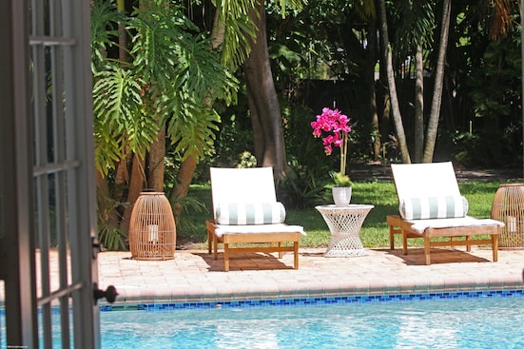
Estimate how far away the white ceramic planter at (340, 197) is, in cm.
1433.2
